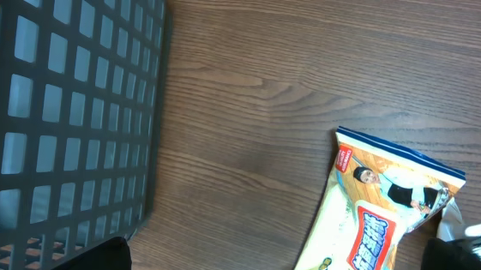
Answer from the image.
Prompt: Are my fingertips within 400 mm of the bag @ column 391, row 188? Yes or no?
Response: Yes.

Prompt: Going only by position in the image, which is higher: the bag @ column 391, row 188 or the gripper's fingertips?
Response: The bag @ column 391, row 188.

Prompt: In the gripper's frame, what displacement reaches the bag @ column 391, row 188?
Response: Right: 124 mm; down: 85 mm; forward: 172 mm.

